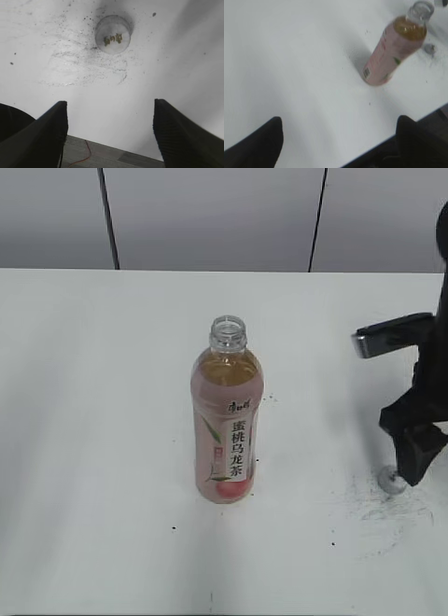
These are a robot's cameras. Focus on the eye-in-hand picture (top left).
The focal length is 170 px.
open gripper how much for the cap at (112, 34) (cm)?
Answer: I'd say 2.8 cm.
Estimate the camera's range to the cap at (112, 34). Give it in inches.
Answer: Maybe 5.3 in.
